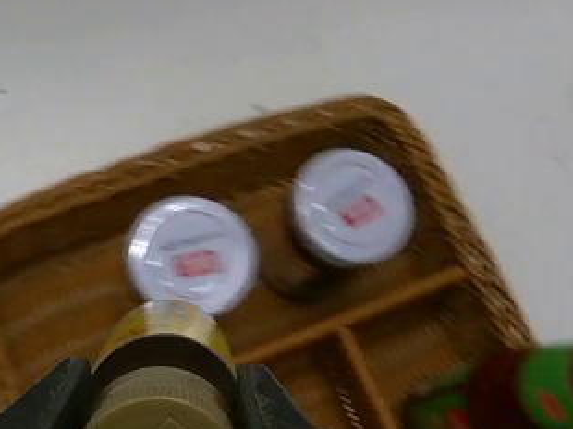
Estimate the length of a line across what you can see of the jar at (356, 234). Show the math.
Physical size ≈ 6.1 cm
Endpoints: (287, 210), (399, 250)
Apparent size = √((399 - 287)² + (250 - 210)²) = 119 px
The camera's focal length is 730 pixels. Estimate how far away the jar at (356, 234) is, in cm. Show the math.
Depth = focal length × physical size / apparent size = 730 × 6.1 / 119 = 37.4 cm
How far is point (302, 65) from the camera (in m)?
0.520
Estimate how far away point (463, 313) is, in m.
0.447
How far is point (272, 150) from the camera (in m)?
0.444
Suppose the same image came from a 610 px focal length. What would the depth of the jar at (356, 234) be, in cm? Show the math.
Depth = focal length × physical size / apparent size = 610 × 6.1 / 119 = 31.3 cm
